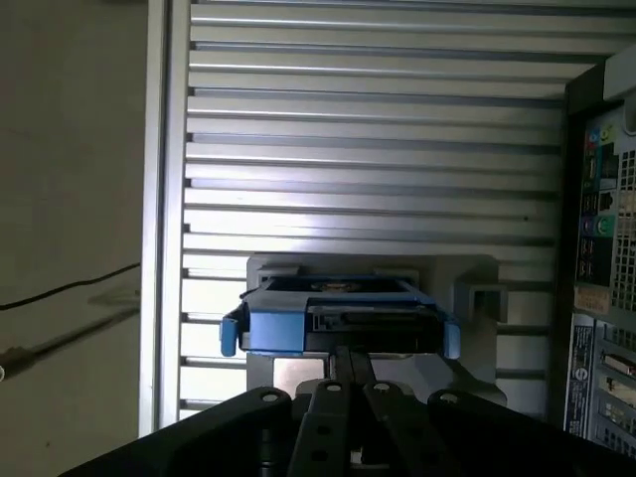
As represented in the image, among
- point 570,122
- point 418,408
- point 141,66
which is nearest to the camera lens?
point 418,408

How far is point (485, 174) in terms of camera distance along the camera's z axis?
0.337 m

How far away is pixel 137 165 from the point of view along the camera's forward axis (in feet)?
3.526

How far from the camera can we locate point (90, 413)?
1.111m

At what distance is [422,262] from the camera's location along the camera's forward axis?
13.31 inches

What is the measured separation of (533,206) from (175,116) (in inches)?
12.60

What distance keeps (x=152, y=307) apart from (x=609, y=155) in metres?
0.382

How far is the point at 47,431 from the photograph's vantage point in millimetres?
1120

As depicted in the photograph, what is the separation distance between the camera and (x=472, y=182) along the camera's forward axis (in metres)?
0.337

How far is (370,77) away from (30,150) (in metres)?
1.139

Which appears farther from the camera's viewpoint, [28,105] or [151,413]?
[28,105]

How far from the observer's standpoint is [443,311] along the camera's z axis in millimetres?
199

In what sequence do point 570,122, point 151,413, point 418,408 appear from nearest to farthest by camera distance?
point 418,408
point 570,122
point 151,413

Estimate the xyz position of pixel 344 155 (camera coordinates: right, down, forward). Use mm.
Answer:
(23, -76, 340)

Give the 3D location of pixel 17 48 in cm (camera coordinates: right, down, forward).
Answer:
(-83.0, -54.2, 107.8)

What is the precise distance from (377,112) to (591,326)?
0.789 ft

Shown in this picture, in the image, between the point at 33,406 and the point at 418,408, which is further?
the point at 33,406

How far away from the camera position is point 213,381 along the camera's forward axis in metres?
0.347

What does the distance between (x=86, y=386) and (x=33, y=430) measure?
0.212 m

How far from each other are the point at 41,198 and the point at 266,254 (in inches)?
41.54

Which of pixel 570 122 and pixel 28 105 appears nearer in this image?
pixel 570 122

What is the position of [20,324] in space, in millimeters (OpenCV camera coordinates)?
(-848, 230, 1111)

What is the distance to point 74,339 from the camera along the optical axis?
1.102 m
